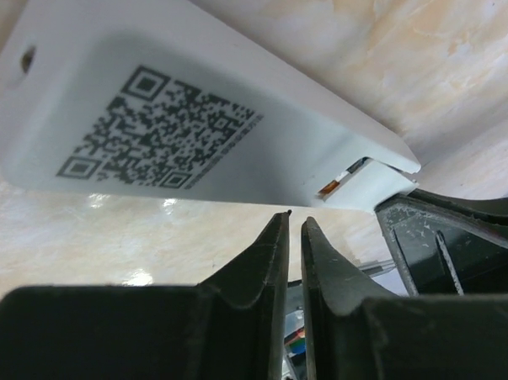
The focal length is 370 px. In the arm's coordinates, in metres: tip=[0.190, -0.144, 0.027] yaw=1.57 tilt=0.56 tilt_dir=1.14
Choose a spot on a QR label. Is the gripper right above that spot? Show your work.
QR label: pixel (168, 128)
Where the gripper would land: (270, 189)
Gap right in the image ≈ -0.026 m
Gap up in the image ≈ 0.092 m
Image right, in the arm's axes = (cos(yaw), sin(yaw)) = (cos(1.57), sin(1.57)) = (0.001, 1.000)
Image up, in the arm's axes = (-sin(yaw), cos(yaw)) = (-1.000, 0.001)
Move = gap right · image right + gap up · image up = -0.026 · (0.001, 1.000) + 0.092 · (-1.000, 0.001) = (-0.092, -0.026) m
New position = tip + move = (0.190, -0.144) + (-0.092, -0.026) = (0.098, -0.170) m
Length of the move = √((-0.092)² + (-0.026)²) = 0.096 m
Lined up (within 0.02 m)? 0.096 ≥ 0.02, so no
